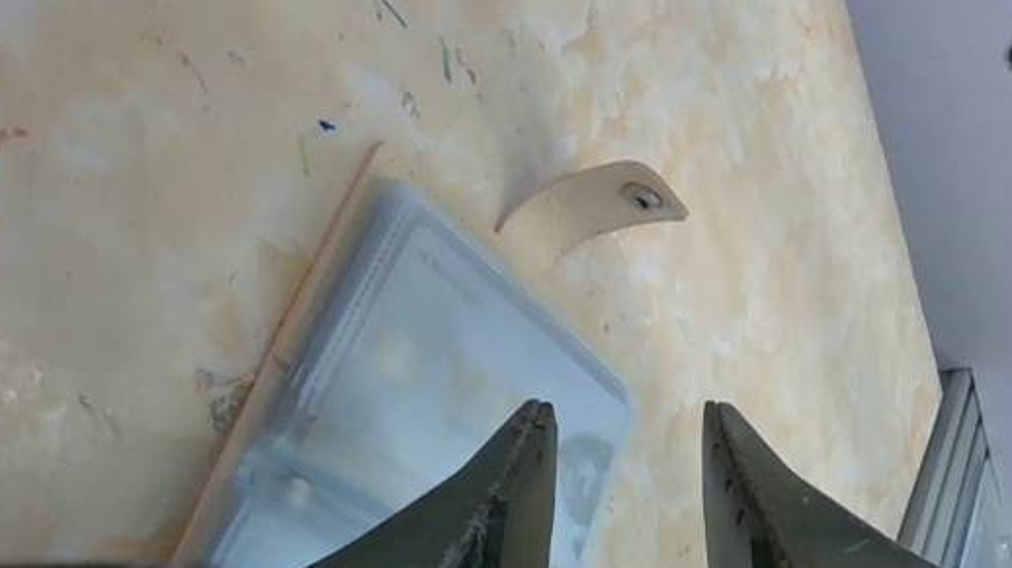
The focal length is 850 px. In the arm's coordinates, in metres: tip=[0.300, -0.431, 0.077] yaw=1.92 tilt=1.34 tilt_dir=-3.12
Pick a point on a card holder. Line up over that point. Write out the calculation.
Card holder: pixel (413, 350)
Where the gripper would land: (432, 444)
Error right in the picture ≈ -0.008 m
Error up in the picture ≈ 0.018 m
Picture right, in the arm's axes = (cos(yaw), sin(yaw)) = (cos(1.92), sin(1.92)) = (-0.342, 0.940)
Picture up, in the arm's axes = (-sin(yaw), cos(yaw)) = (-0.940, -0.342)
Move = error right * picture right + error up * picture up = -0.008 * (-0.342, 0.940) + 0.018 * (-0.940, -0.342) = (-0.014, -0.014) m
Goal = tip + move = (0.300, -0.431) + (-0.014, -0.014) = (0.286, -0.445) m
Distance to move = sqrt((-0.014)^2 + (-0.014)^2) = 0.01980 m
Lined up before the move (within 0.02 m)? 0.01980 < 0.02, so yes
